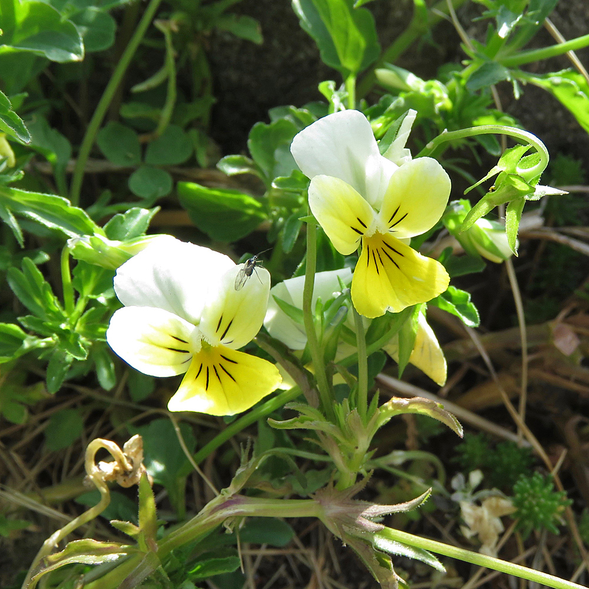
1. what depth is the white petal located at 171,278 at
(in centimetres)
~9.6 centimeters
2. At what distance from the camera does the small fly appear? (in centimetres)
~9.5 centimeters
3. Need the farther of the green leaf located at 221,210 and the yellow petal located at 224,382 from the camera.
The green leaf
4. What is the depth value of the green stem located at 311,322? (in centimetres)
~9.6 centimeters
